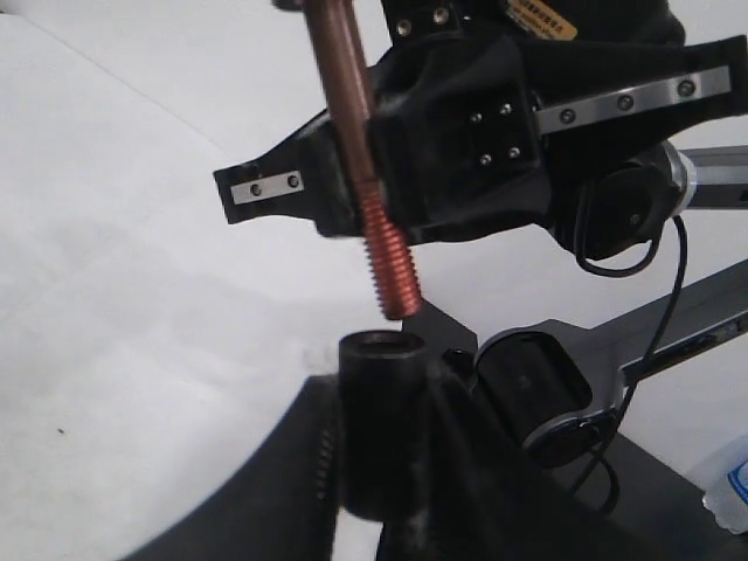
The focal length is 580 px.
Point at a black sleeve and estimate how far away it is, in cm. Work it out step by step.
Position in the image: (380, 399)
Edge pixels: (380, 521), (384, 330)
Apparent size = √((384 − 380)² + (521 − 330)²) = 191 px
Actual size ≈ 3.5 cm
Depth = focal length × actual size / apparent size = 580 × 3.5 / 191 = 10.6 cm
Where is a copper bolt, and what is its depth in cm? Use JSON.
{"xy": [352, 140], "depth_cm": 14.9}
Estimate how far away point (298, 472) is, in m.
0.08
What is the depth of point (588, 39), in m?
0.19
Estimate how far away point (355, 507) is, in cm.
10.4
